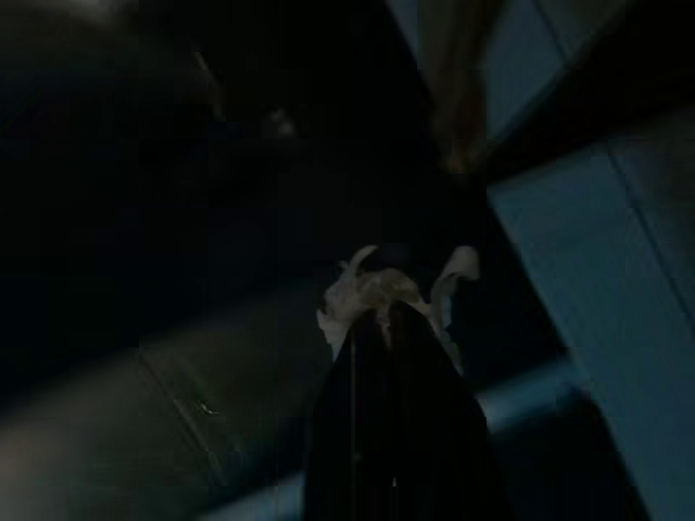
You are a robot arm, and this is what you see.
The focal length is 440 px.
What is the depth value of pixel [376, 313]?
10.3cm
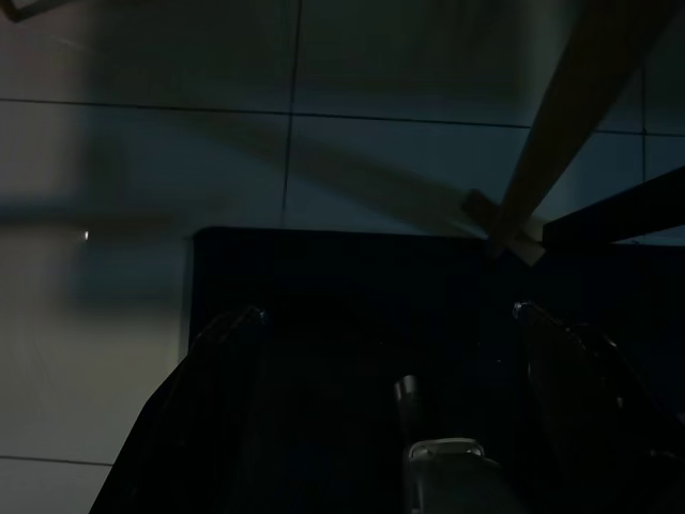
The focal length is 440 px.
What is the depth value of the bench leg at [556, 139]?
35.2cm
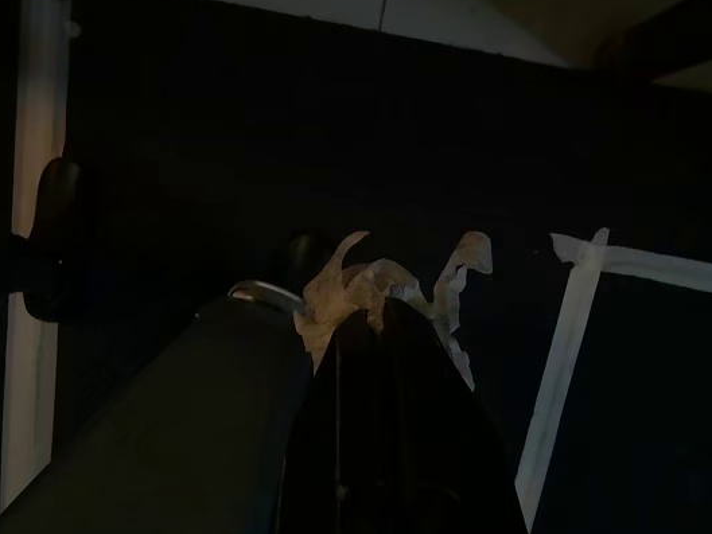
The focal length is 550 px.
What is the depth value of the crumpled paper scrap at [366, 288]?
11.6cm
